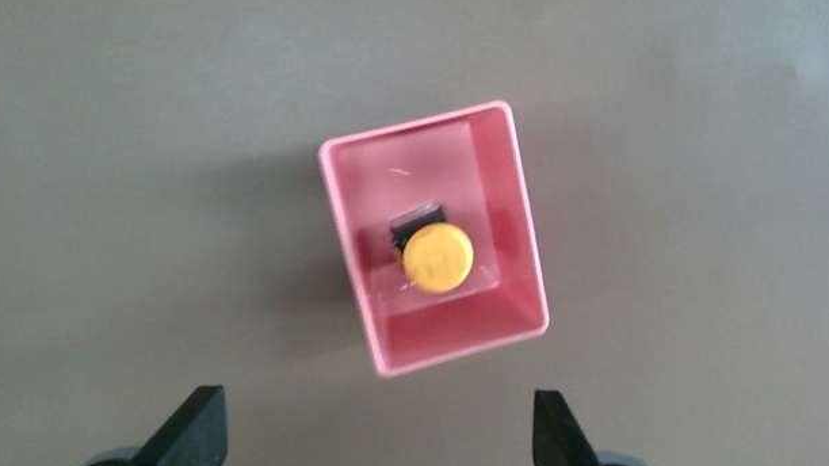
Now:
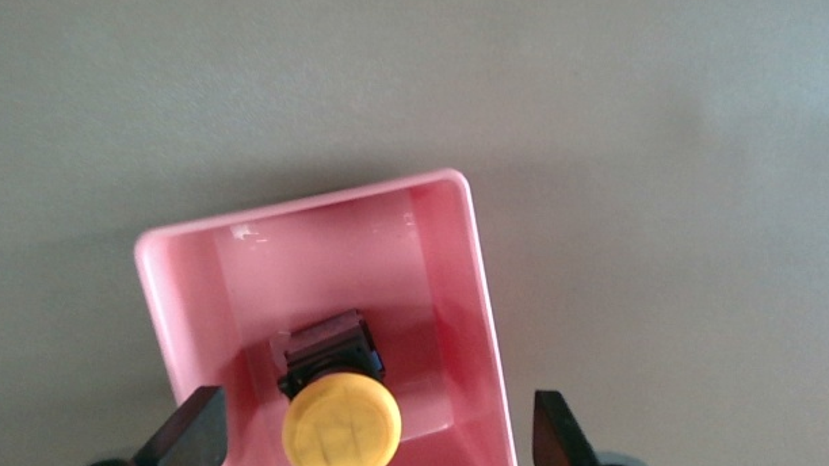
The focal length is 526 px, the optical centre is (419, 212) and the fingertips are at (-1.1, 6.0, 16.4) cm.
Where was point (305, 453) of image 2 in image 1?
[418, 269]
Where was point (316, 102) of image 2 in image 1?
[405, 63]
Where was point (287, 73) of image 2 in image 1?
[386, 45]
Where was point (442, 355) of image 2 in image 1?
[493, 235]
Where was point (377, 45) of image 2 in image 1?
[445, 23]
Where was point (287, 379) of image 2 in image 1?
[398, 239]
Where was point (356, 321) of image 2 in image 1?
[438, 207]
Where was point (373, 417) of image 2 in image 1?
[457, 247]
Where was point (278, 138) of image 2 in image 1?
[382, 87]
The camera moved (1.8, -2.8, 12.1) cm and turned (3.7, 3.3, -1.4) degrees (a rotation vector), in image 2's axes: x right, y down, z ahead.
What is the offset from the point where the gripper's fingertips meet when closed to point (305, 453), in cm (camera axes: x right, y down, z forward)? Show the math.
Match in image 1: (418, 269)
Lens distortion: small
Corrected for the turn = (418, 269) rotated by (-3.7, -3.3, 1.4) degrees = (386, 303)
Disparity in y = 303 − 453 = -150 px
Pixels from centre = 303 − 212 = 91 px
Depth = (focal length × move down − pixels from centre × move ahead) / disparity = (526 × (-2.8) − 91 × 12.1) / (-150) = (-1472.8 − 1101.1) / (-150) = -2573.9 / (-150) = 17.2 cm
Right of the camera = (x − centre x) × depth / focal length = (305 − 419) × 17.2 / 526 = -3.7 cm
Down from the camera = (y − centre y) × depth / focal length = (453 − 212) × 17.2 / 526 = 7.9 cm
Offset = (right, down, depth) − fingertips = (-3.7, 7.9, 17.2) − (-1.1, 6.0, 16.4) = (-2.6, 1.9, 0.8) cm
Is that point where the fingertips would close? no
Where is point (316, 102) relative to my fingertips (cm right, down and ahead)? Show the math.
Match in image 1: (405, 63)
Lens distortion: small
Corrected for the turn = (405, 63) rotated by (-3.7, -3.3, 1.4) degrees = (378, 98)
Disparity in x = 378 − 316 = 62 px
Pixels from centre = 378 − 419 = -41 px
Depth = (focal length × move right − pixels from centre × move ahead) / disparity = (526 × 1.8 − (-41) × 12.1) / 62 = (946.8 − (-496.1)) / 62 = 1442.9 / 62 = 23.3 cm
Right of the camera = (x − centre x) × depth / focal length = (316 − 419) × 23.3 / 526 = -4.6 cm
Down from the camera = (y − centre y) × depth / focal length = (102 − 212) × 23.3 / 526 = -4.9 cm
Offset = (right, down, depth) − fingertips = (-4.6, -4.9, 23.3) − (-1.1, 6.0, 16.4) = (-3.5, -10.9, 6.9) cm
Is that point where the fingertips would close? no
